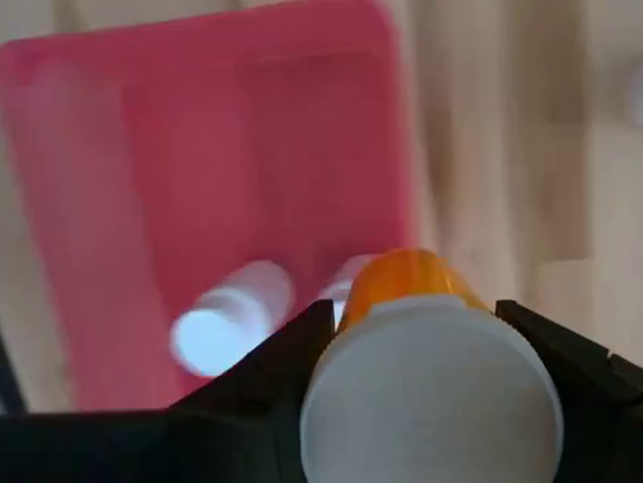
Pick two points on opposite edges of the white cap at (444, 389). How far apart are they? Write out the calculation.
Physical size: about 3.9 cm
Endpoints: (310, 389), (555, 389)
Size in pixels = 555 - 310 = 245 px
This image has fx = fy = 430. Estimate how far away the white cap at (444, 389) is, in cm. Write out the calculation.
Depth = focal length * physical size / size in pixels = 430 * 3.9 / 245 = 6.8 cm
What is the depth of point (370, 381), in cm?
6.9
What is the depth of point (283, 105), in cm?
24.6
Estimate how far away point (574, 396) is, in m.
0.07
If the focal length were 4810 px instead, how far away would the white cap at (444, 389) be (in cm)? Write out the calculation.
Depth = focal length * physical size / size in pixels = 4810 * 3.9 / 245 = 76.6 cm
